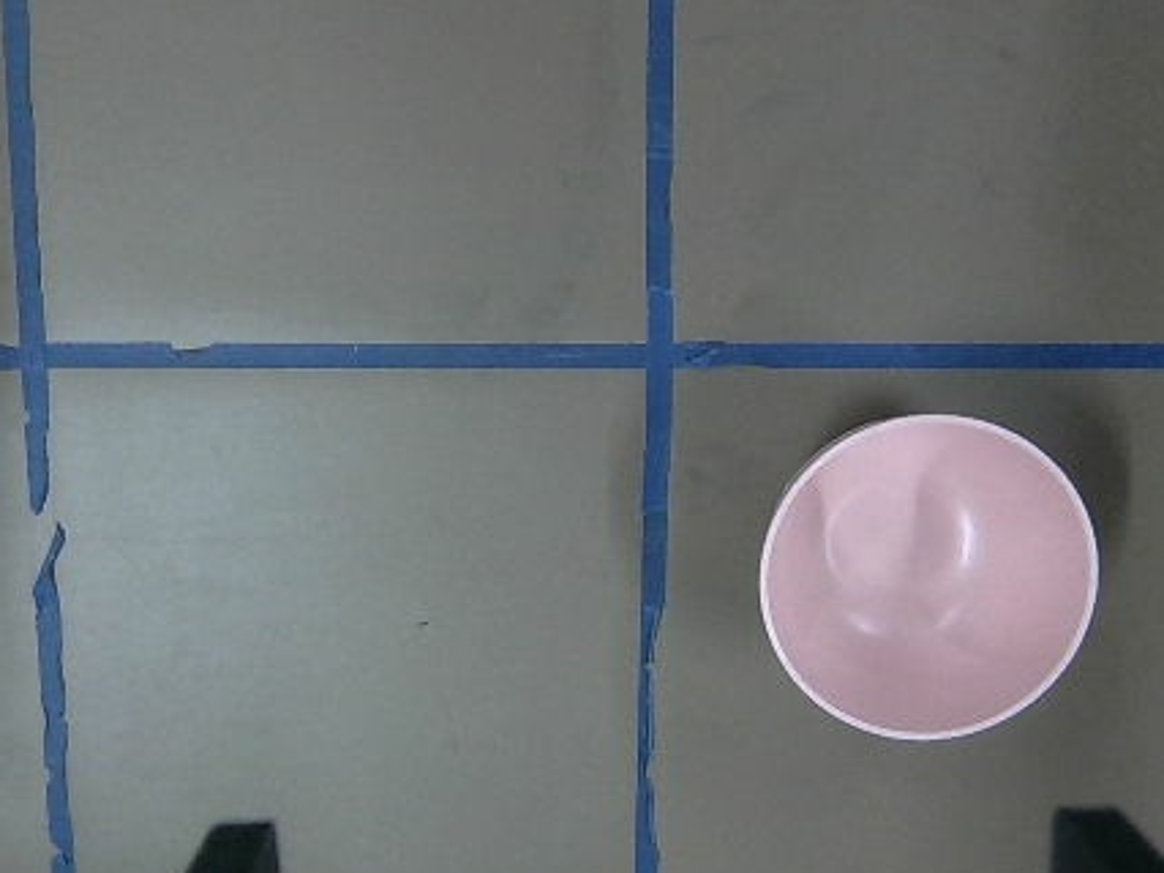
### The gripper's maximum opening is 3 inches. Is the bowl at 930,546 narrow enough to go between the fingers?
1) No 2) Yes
1

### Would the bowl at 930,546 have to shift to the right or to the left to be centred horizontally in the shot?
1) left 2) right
1

